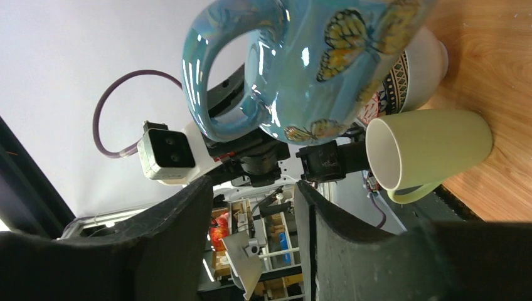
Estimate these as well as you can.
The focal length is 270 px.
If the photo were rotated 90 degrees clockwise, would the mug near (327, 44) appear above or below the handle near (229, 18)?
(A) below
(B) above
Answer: (A)
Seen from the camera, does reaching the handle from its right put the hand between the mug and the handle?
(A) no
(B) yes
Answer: (B)
